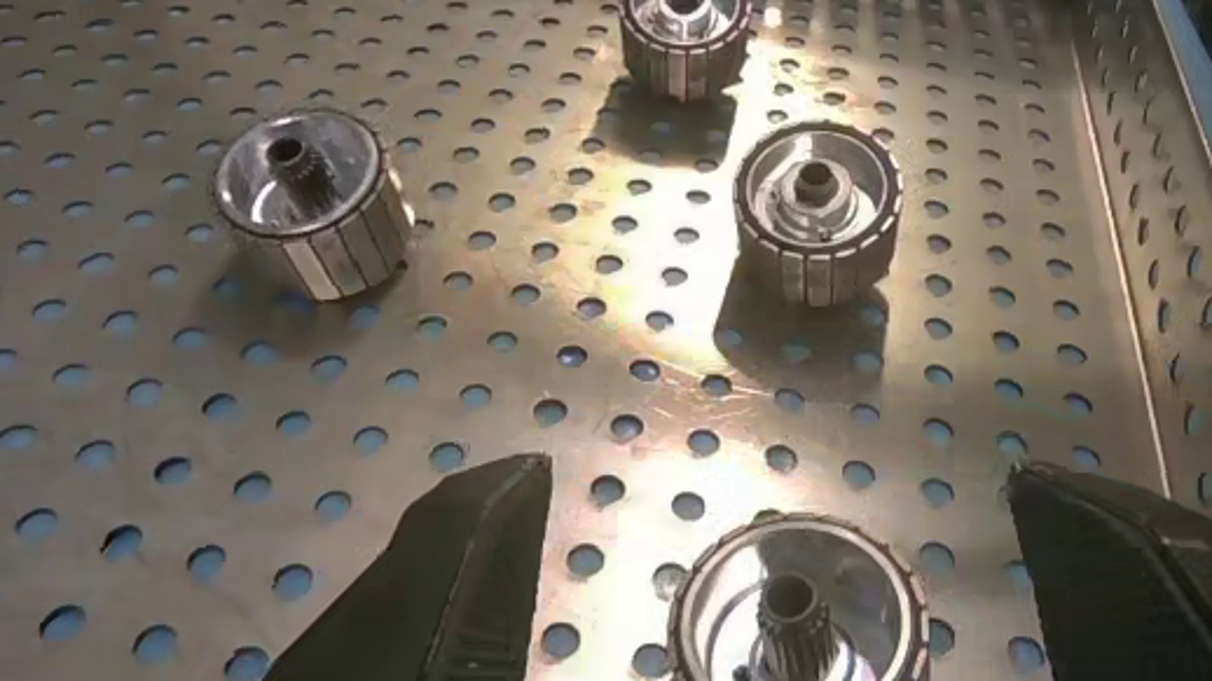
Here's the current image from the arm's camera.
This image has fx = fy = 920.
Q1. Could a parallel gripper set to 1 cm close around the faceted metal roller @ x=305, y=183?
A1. no

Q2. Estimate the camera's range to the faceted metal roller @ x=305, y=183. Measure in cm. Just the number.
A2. 17.9

